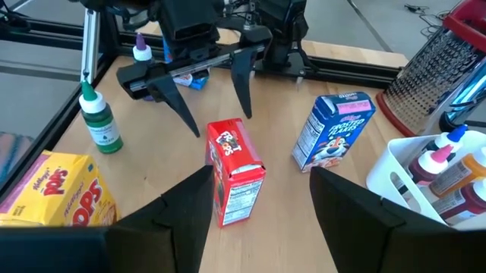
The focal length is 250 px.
(1) aim check on the box seen at [236, 171], tolerance 3 centimeters
Write 1 for yes and 0 for no.
Solution: 0
(2) How far in front of the tool tip does the box seen at [236, 171] sit along the gripper's axis, ignoring sideways offset?
Solution: ~11 centimeters
